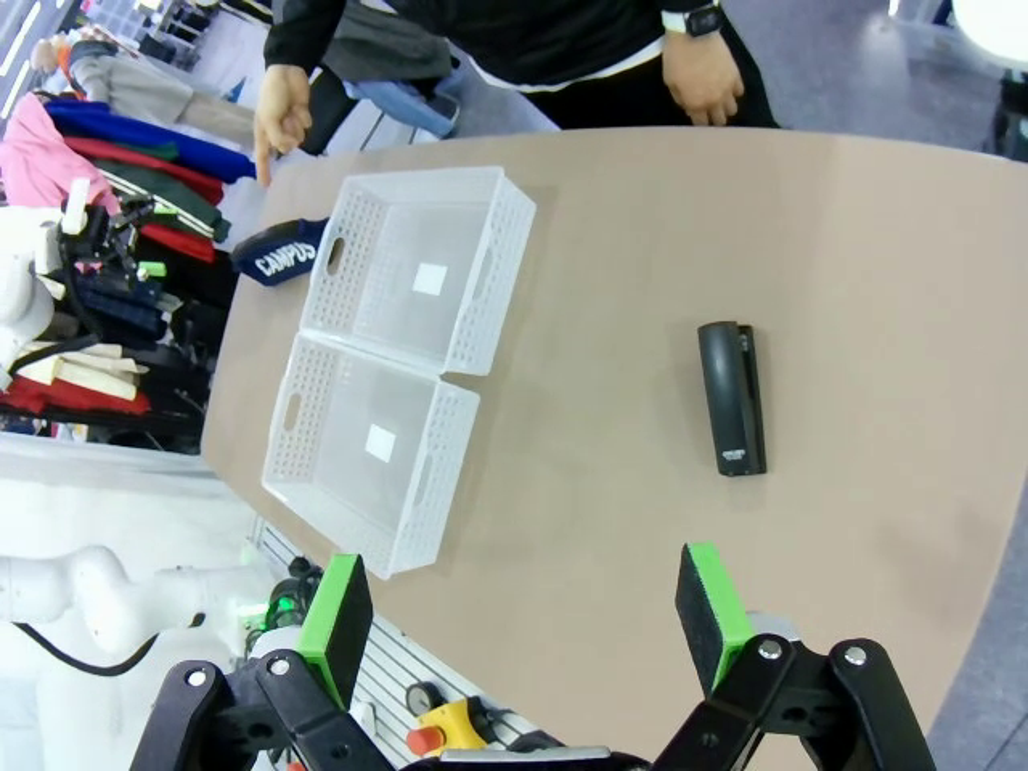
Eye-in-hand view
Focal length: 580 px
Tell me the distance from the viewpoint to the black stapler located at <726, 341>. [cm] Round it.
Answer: 41 centimeters.
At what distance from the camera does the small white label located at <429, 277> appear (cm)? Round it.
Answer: Estimated at 69 centimeters.
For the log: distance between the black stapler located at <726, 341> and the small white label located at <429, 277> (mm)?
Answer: It's about 397 millimeters.
